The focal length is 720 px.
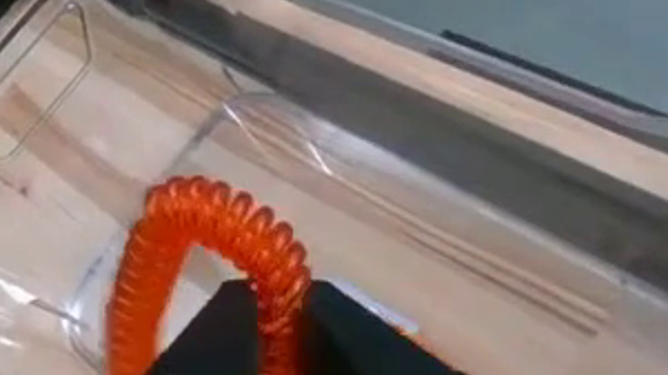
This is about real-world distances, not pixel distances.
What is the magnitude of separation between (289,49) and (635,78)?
0.928 meters

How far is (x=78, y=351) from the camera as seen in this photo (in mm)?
297

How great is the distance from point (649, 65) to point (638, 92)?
0.048m

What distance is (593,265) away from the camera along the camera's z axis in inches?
10.22

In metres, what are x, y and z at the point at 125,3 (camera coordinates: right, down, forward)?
(-0.116, -0.102, 0.388)

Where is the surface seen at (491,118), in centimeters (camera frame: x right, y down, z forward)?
(5.8, -2.6, 28.7)

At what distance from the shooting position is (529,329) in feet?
0.838

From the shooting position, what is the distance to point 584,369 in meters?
0.245

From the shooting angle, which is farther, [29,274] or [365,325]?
[29,274]

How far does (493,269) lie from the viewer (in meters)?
0.268

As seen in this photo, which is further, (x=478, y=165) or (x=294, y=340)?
(x=478, y=165)

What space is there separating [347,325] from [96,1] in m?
0.360

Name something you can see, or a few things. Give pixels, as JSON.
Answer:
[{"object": "orange spring keychain", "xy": [209, 265]}]

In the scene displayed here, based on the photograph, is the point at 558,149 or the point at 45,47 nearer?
the point at 558,149

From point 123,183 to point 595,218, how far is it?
200mm

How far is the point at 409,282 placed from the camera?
0.273m

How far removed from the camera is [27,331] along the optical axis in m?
0.309

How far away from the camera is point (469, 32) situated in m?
1.258
